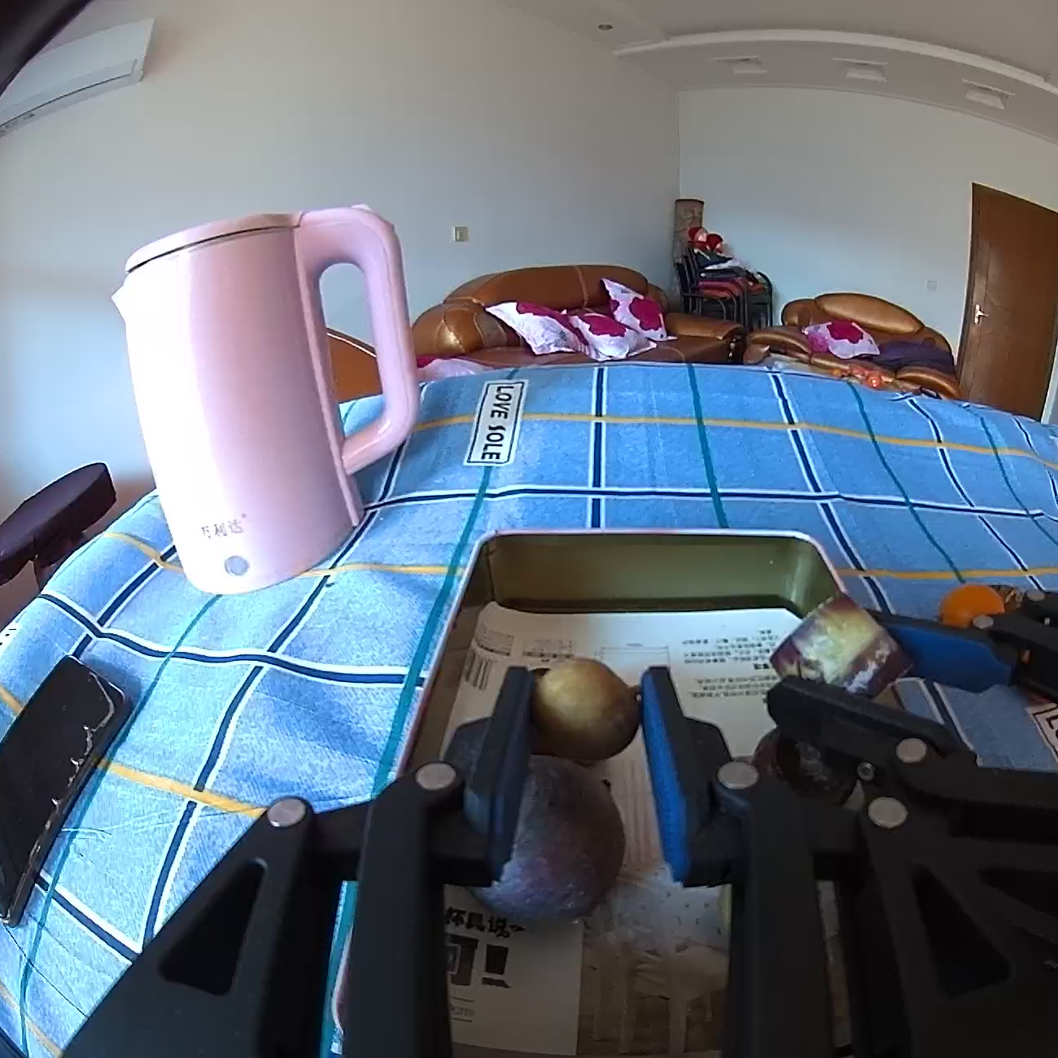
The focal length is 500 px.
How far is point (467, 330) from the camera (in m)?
2.110
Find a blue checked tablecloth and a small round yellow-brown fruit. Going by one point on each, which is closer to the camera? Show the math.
Blue checked tablecloth: pixel (682, 456), depth ~ 34.5 cm
Small round yellow-brown fruit: pixel (584, 710), depth ~ 10.5 cm
Depths: 10.5 < 34.5
Answer: small round yellow-brown fruit
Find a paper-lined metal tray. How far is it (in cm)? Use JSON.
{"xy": [649, 562], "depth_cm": 22.0}
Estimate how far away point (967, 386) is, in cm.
297.2
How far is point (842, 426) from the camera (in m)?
0.367
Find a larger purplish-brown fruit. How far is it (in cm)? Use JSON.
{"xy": [556, 847], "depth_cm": 10.3}
